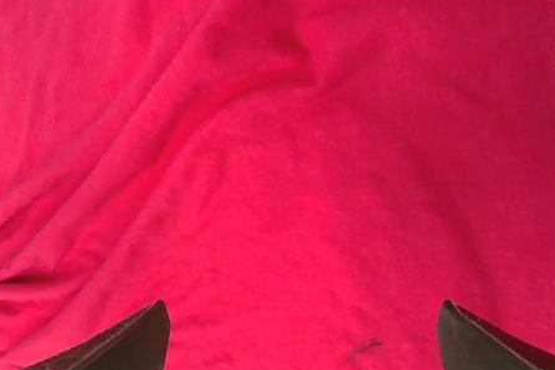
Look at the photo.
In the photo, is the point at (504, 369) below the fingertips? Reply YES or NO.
YES.
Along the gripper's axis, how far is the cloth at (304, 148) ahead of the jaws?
Roughly 0.101 m.
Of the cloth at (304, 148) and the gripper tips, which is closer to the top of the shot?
The cloth at (304, 148).
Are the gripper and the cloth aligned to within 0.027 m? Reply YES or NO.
YES.
